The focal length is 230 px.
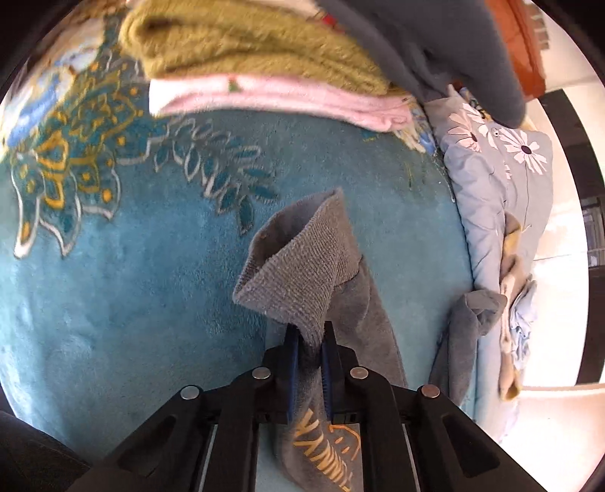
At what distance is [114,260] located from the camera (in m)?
0.10

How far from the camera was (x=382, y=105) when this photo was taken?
20.0 cm

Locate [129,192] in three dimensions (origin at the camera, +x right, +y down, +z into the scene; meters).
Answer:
(-0.110, -0.046, 0.109)

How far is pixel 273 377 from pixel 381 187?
9.08 inches

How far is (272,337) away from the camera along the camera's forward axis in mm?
146

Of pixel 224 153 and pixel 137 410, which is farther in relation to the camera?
pixel 224 153

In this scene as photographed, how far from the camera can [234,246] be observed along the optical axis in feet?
0.48

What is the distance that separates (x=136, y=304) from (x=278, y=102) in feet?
0.61

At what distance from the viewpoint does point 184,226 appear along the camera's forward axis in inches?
5.07

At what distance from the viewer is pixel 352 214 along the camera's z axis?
0.21 m

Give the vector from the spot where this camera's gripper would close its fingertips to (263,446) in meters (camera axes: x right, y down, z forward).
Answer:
(-0.032, 0.101, 0.005)

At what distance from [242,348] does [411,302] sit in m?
0.19

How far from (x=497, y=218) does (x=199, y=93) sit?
22.38 inches

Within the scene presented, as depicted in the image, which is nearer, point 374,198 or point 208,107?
point 208,107

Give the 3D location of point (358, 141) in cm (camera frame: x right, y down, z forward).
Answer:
(6.0, -14.3, 23.5)

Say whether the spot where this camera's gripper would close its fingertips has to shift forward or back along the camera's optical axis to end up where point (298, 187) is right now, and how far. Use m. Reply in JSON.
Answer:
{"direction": "forward", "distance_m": 0.049}

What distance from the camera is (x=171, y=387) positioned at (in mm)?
110

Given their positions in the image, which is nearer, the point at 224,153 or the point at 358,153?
the point at 224,153

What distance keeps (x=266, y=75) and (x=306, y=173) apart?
91 mm

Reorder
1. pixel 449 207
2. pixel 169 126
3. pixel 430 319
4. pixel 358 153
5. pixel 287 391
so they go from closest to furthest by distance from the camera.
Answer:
pixel 287 391, pixel 169 126, pixel 358 153, pixel 430 319, pixel 449 207

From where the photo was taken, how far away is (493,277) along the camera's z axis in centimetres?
33.7

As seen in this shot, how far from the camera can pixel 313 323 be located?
0.10m

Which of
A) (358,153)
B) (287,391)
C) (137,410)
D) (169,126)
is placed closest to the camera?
(287,391)

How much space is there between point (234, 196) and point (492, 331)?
48.9 centimetres

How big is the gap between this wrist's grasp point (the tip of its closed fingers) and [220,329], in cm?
5.3

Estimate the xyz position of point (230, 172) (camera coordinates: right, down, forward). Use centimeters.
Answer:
(-5.4, -6.7, 15.0)

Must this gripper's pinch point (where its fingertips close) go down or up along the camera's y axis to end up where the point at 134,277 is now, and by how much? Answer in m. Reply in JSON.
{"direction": "up", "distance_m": 0.028}
